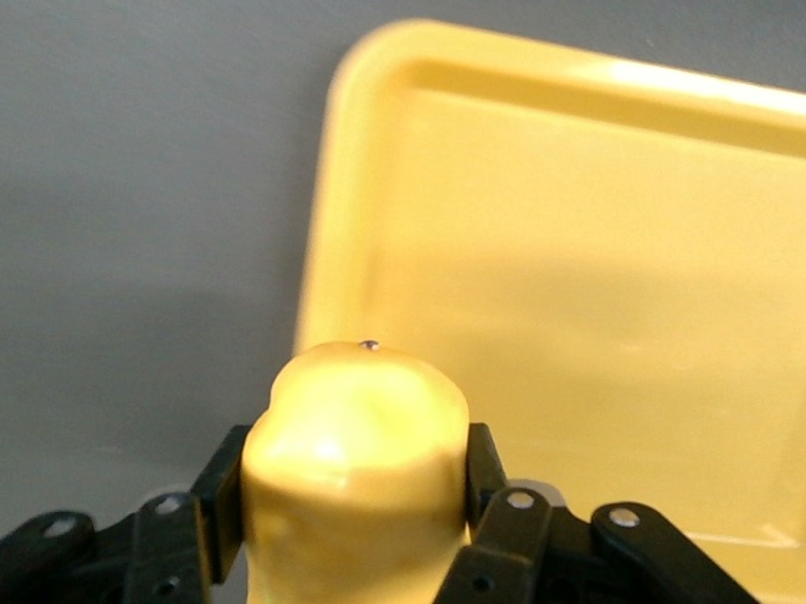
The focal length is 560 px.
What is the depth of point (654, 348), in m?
0.285
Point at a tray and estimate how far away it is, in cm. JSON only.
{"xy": [364, 71], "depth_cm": 22.4}
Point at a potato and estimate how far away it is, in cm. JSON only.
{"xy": [354, 468], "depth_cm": 12.8}
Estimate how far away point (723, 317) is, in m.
0.284
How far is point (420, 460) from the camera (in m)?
0.132
